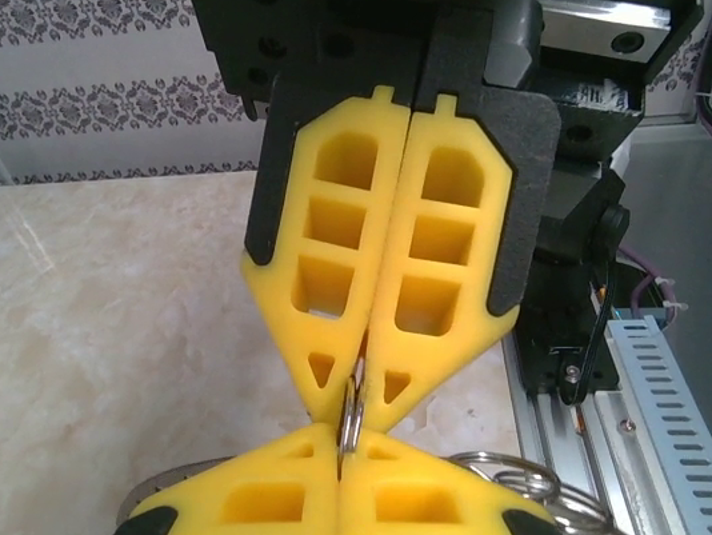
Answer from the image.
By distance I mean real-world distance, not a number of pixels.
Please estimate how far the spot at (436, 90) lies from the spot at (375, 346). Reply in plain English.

Roughly 48mm.

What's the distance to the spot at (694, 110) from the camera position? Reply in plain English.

659mm from the camera.

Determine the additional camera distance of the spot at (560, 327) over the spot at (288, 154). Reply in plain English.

About 336mm.

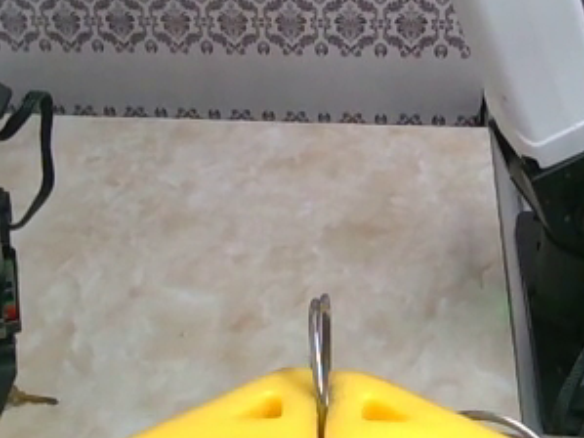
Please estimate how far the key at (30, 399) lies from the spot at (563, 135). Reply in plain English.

Roughly 339mm.

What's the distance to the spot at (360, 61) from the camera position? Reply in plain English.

762mm from the camera.

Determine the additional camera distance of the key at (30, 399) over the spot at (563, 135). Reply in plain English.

About 89mm.

